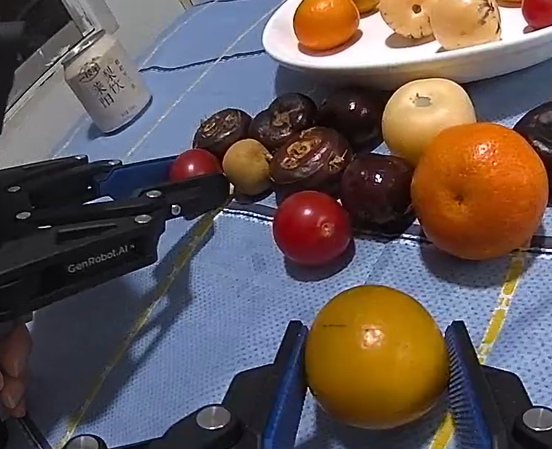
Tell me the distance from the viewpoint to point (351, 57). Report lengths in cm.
27.5cm
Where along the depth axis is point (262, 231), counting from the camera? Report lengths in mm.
217mm
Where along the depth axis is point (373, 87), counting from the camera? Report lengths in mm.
215mm
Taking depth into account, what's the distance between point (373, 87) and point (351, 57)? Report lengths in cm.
7.1cm
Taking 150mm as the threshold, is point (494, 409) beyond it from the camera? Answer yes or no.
no
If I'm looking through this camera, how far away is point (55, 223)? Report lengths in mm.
175mm
